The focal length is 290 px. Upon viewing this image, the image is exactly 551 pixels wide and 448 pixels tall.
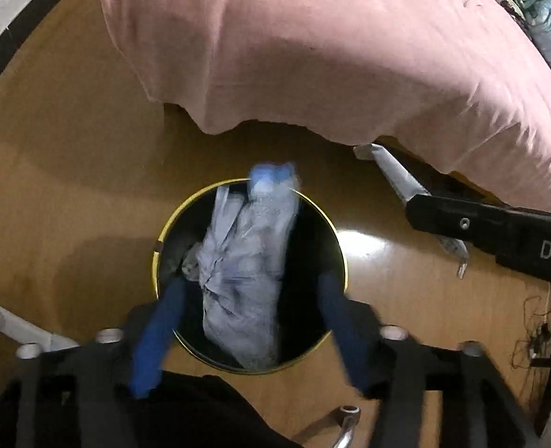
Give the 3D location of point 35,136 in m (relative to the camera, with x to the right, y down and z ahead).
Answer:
(-0.556, -0.199, 0.481)

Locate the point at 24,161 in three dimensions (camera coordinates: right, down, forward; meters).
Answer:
(-0.566, -0.134, 0.463)

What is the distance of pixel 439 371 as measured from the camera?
68 mm

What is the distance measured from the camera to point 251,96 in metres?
0.354

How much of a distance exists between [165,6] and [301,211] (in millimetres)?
320

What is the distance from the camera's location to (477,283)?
802 millimetres

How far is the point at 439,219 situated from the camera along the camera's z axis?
0.125 m

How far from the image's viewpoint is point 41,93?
0.499m

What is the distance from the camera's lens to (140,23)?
277 mm

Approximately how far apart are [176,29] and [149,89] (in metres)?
0.166

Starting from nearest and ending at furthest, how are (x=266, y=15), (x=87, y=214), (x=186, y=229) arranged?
(x=266, y=15) < (x=186, y=229) < (x=87, y=214)

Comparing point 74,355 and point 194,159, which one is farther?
point 194,159

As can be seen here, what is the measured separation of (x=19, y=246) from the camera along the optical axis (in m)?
0.431

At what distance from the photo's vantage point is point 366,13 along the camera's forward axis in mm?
261

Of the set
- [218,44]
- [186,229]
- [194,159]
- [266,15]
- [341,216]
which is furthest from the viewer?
[341,216]

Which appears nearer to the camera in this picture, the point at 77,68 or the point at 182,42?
the point at 182,42

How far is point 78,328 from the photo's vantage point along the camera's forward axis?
0.445 meters

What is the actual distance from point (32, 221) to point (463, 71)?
31.85 inches

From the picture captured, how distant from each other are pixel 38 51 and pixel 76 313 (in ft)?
2.422

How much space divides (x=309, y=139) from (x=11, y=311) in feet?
2.648

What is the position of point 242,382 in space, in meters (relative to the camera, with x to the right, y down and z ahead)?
(-0.060, 0.328, 0.532)

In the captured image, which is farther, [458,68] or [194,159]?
[194,159]

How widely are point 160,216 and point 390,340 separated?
21.19 inches
